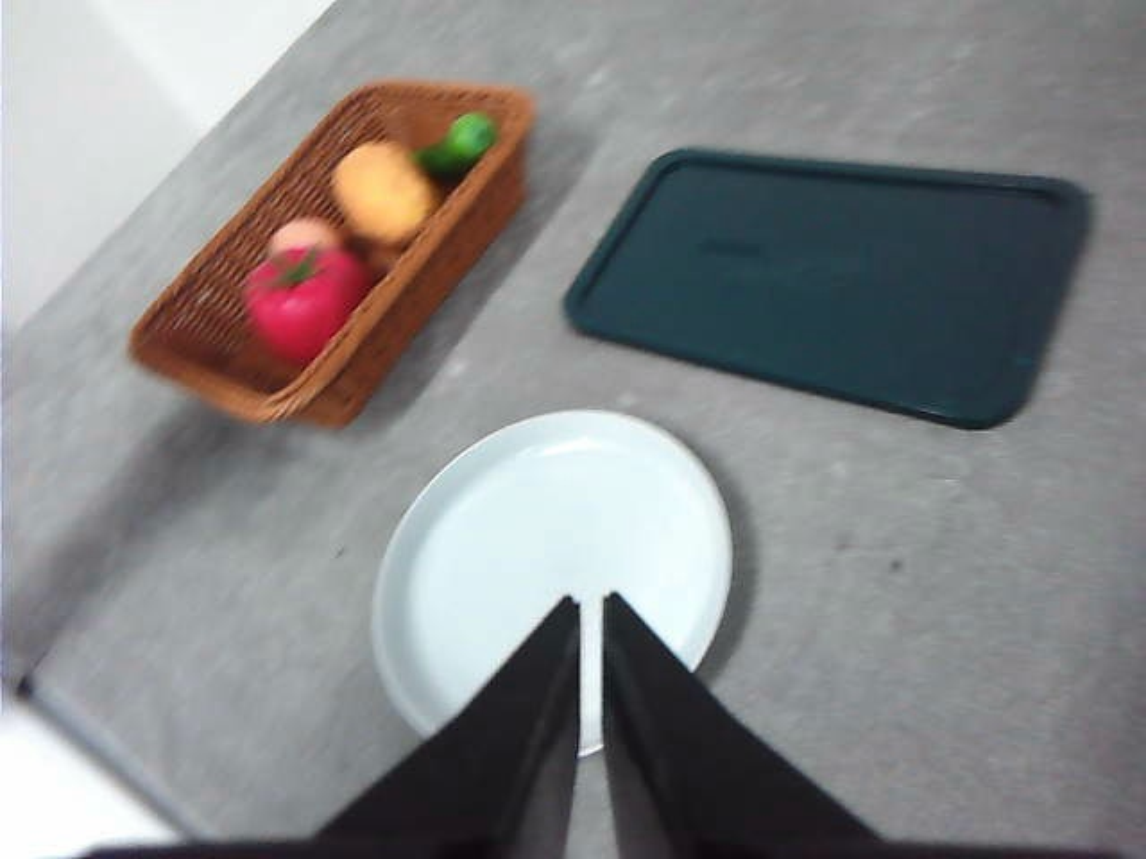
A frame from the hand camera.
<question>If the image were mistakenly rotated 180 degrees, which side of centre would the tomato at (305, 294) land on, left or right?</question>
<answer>Right.</answer>
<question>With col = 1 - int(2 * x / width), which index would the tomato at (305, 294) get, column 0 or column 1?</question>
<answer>Column 1.</answer>
